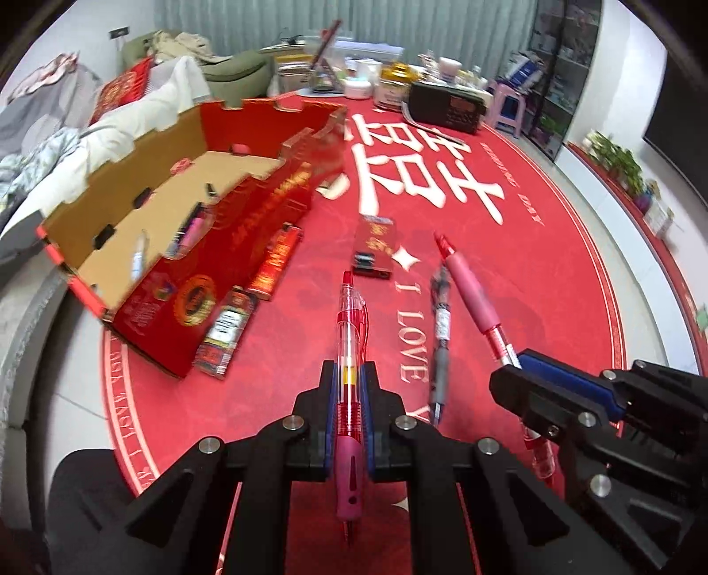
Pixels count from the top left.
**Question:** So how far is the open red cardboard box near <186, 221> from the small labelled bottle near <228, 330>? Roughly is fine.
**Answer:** 14 cm

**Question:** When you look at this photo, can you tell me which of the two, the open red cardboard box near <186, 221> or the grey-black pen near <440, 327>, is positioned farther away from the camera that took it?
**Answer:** The open red cardboard box

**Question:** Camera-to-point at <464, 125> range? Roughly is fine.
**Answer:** 43 cm

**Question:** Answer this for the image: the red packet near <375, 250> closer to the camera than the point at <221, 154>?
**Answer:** Yep

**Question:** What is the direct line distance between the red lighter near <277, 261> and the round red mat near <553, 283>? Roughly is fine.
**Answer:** 28 cm

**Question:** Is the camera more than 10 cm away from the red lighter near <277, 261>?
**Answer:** Yep

